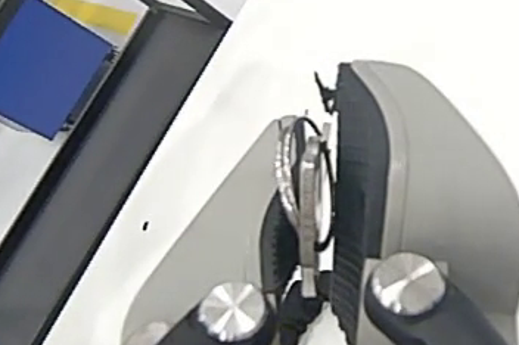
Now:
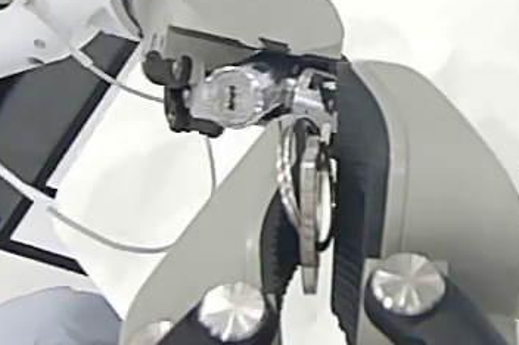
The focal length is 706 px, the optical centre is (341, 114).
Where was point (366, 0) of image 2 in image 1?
hidden
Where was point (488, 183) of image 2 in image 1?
moved
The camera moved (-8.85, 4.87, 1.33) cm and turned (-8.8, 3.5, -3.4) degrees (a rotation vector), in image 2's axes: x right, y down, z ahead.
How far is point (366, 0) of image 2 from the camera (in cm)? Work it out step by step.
Match in image 1: hidden, so can't triangulate
Depth by eye ≈ 60.7 cm
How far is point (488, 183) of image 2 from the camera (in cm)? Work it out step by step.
Match in image 1: it moved, so can't triangulate
Depth by eye ≈ 10.0 cm
